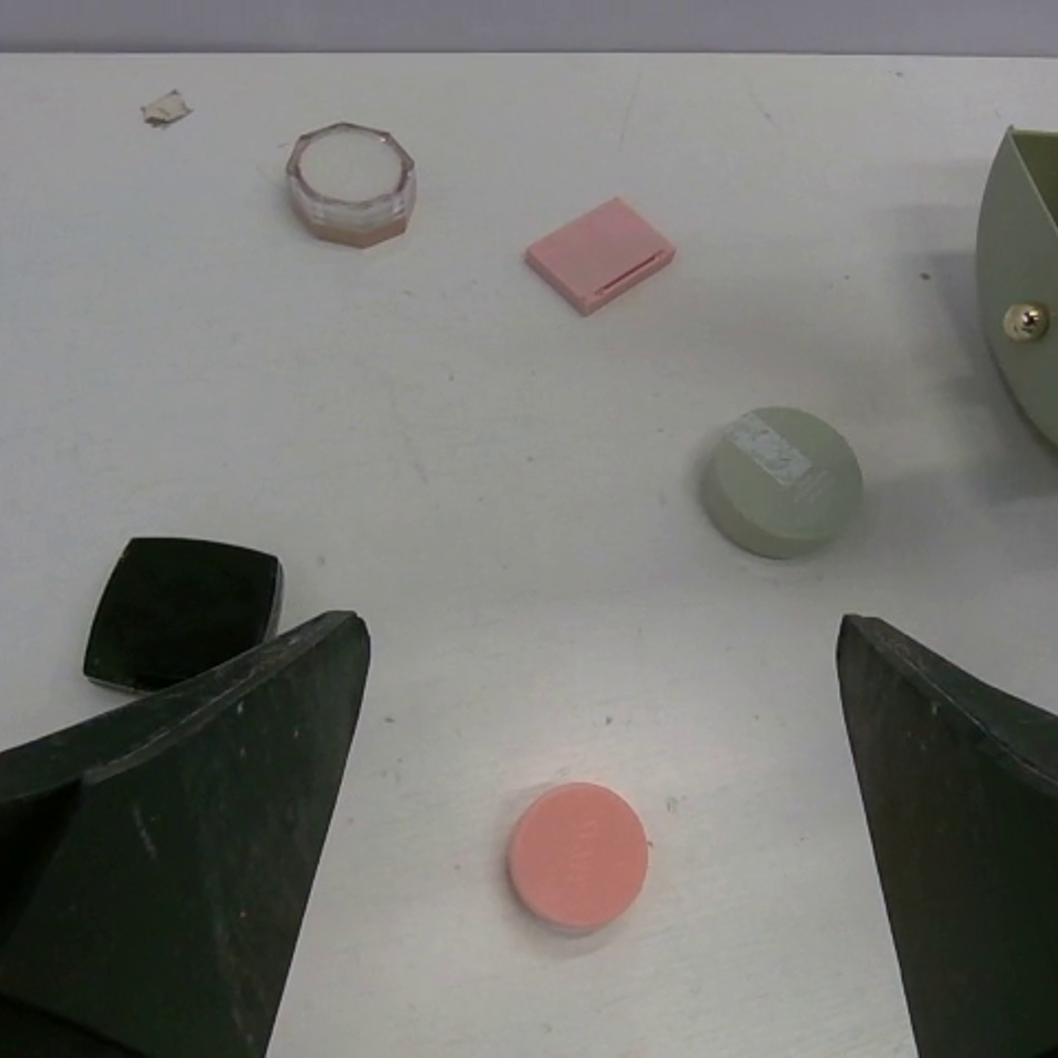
<question>Not the length, the width: how wide is the small round jar at (349, 170)?
a. 5.1 inches
b. 19.5 inches
c. 10.0 inches
d. 2.6 inches</question>
<answer>d.</answer>
<question>Determine the physical width of the pink disc at (580, 838).
a. 2.1 inches
b. 3.5 inches
c. 9.8 inches
d. 5.9 inches</question>
<answer>a.</answer>
<question>the depth at the pink disc at (580, 838)?
a. 23.5 inches
b. 13.6 inches</question>
<answer>b.</answer>
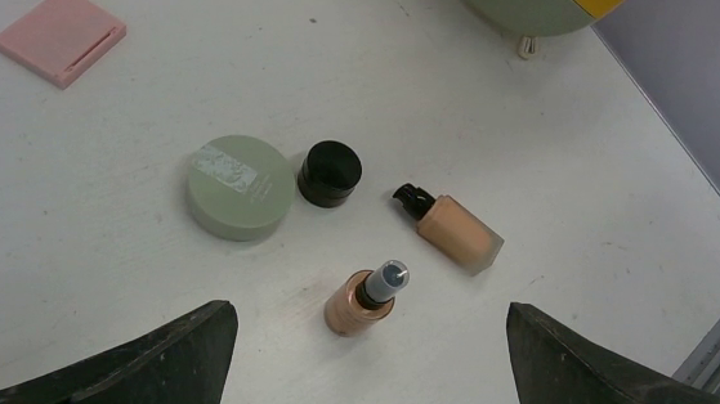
<question>Not the length, the width: how wide is the foundation bottle at (461, 236)?
a. 0.7 inches
b. 1.0 inches
c. 1.6 inches</question>
<answer>c.</answer>
<question>the depth at the foundation bottle at (461, 236)?
a. 16.7 inches
b. 7.6 inches</question>
<answer>a.</answer>
